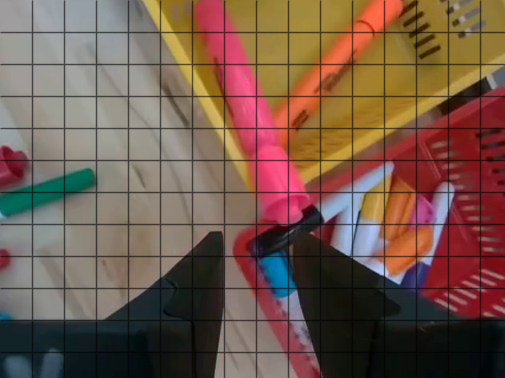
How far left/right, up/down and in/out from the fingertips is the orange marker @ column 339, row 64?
Move 5.0 cm to the right, 4.8 cm up and 10.5 cm forward.
